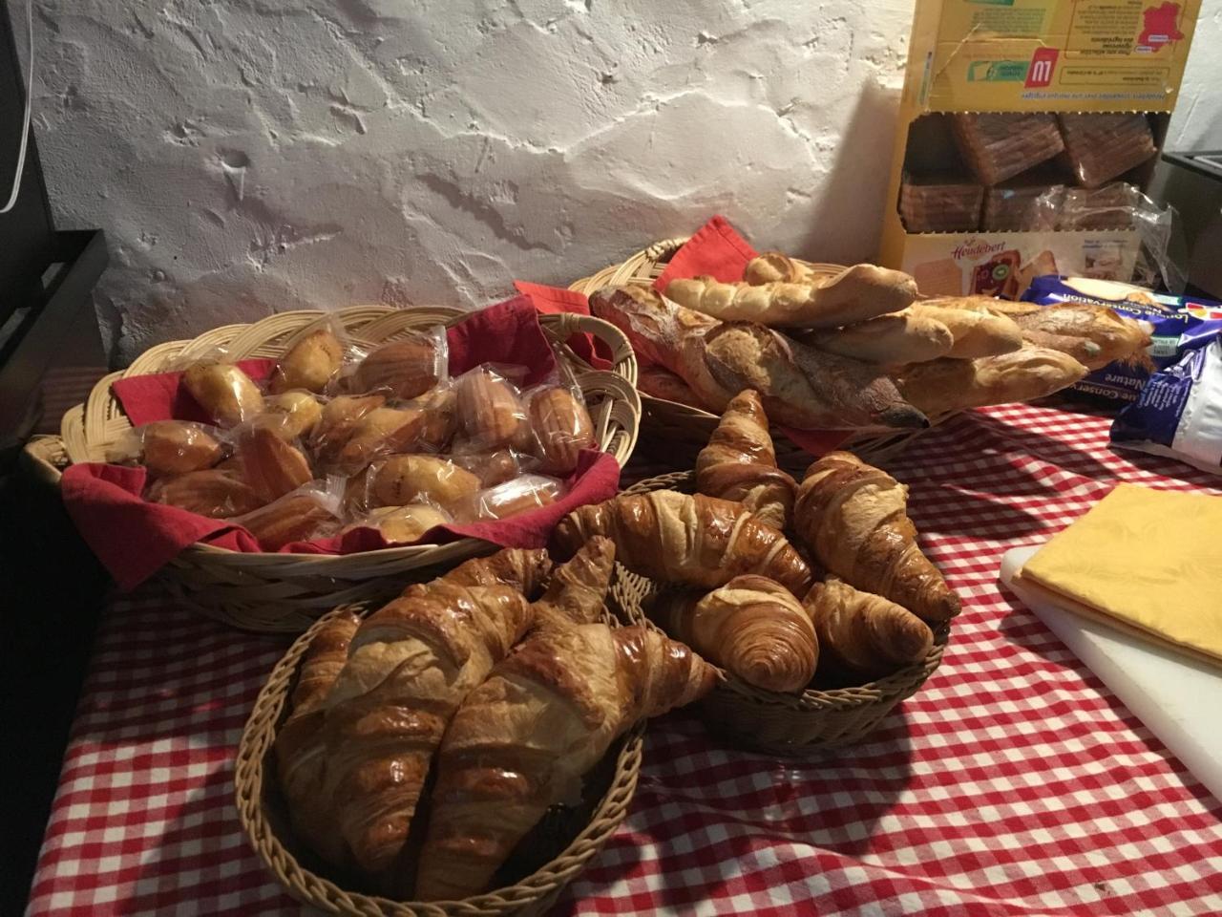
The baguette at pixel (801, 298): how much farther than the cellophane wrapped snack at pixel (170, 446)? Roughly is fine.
5 inches
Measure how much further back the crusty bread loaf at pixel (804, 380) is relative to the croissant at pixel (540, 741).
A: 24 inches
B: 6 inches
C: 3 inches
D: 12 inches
D: 12 inches
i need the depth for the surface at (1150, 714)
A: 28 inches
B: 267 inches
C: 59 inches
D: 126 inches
A: 28 inches
